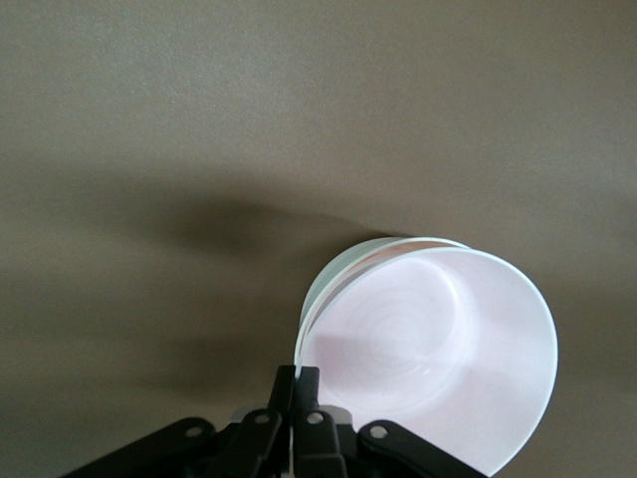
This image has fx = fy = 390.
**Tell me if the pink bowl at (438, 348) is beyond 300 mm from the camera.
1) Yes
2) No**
2

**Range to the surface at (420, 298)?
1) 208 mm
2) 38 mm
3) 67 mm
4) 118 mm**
1

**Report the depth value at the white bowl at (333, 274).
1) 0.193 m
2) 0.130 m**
1

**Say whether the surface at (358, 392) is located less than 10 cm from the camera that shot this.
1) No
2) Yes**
1

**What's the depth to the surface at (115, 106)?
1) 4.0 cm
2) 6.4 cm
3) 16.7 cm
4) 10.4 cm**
3

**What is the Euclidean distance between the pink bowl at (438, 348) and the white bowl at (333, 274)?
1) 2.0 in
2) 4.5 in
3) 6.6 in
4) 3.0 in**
4

